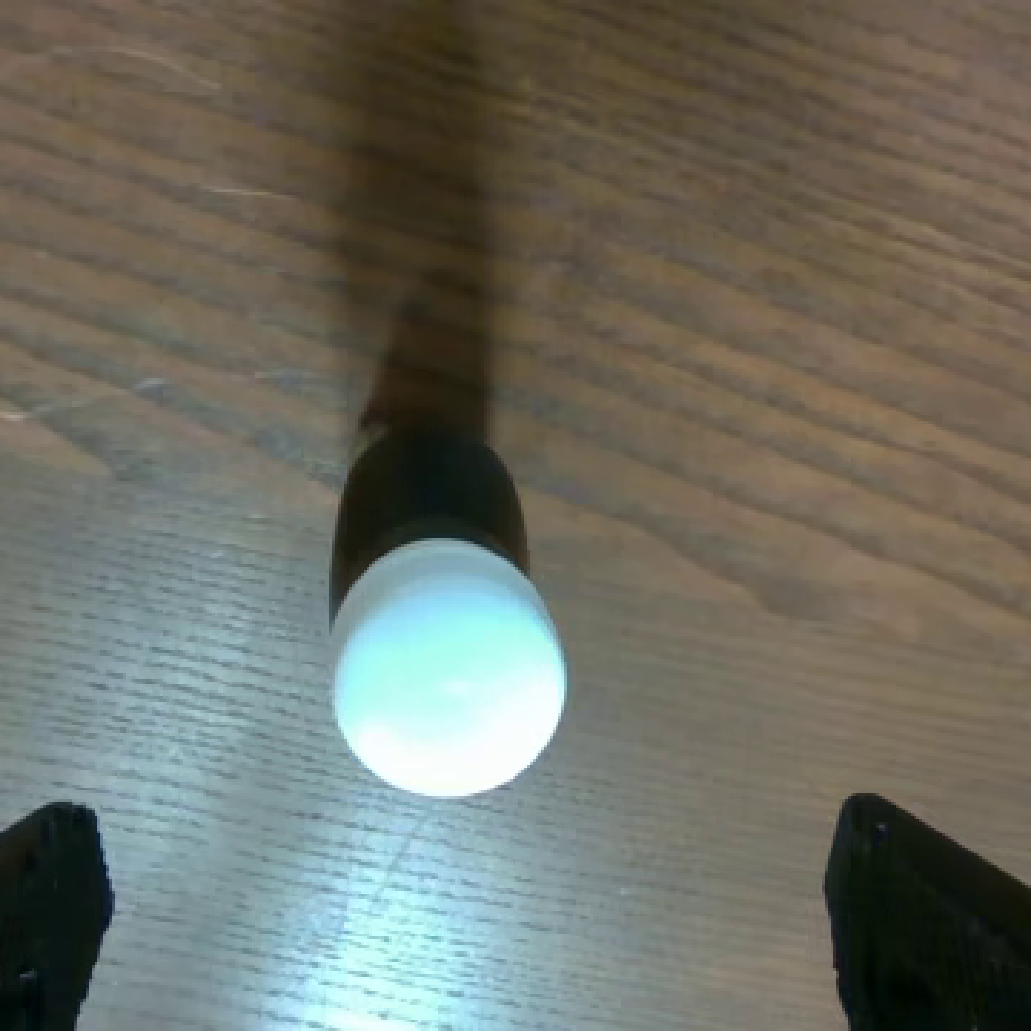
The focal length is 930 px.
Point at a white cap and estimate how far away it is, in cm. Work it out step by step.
Position in the image: (448, 640)
Endpoints: (449, 539), (449, 794)
Apparent span = 794 - 539 = 255 px
Actual span ≈ 3.2 cm
Depth = focal length · actual span / apparent span = 930 · 3.2 / 255 = 11.7 cm
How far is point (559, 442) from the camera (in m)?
0.225
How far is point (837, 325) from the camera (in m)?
0.223
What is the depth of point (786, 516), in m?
0.232
